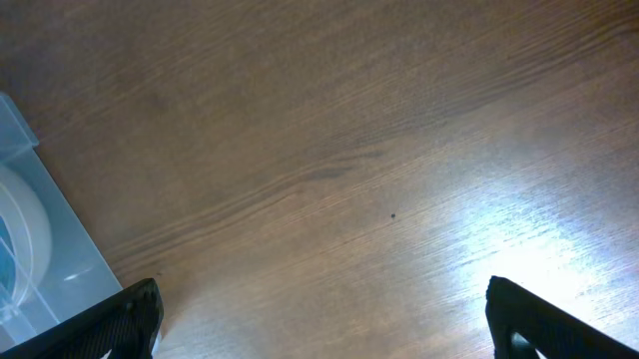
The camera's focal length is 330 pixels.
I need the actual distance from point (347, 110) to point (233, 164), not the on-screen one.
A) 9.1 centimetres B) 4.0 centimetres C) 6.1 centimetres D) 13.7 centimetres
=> D
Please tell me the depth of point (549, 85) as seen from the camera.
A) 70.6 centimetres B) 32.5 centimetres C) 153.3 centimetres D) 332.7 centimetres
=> B
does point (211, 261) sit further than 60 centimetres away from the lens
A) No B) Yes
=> A
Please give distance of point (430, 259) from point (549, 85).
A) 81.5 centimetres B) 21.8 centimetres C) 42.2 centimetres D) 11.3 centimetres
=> B
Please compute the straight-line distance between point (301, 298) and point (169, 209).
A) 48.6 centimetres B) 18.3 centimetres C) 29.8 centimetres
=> B
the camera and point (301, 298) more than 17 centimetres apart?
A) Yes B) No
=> A
